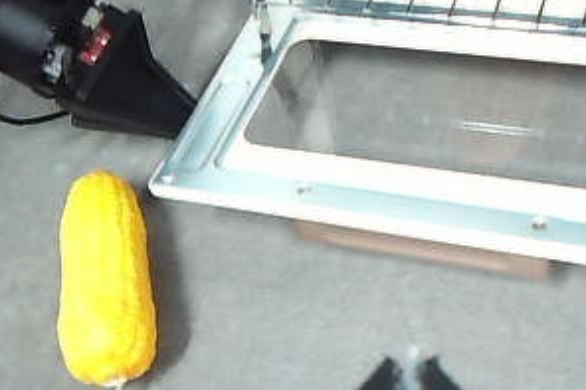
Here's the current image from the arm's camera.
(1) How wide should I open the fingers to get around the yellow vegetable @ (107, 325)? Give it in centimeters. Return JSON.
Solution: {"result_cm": 4.2}
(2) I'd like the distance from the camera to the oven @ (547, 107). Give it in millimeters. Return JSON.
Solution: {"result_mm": 525}
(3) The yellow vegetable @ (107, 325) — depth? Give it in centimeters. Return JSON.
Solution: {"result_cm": 43.3}
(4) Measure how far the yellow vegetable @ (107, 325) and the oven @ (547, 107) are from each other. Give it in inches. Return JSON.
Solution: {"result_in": 10.7}
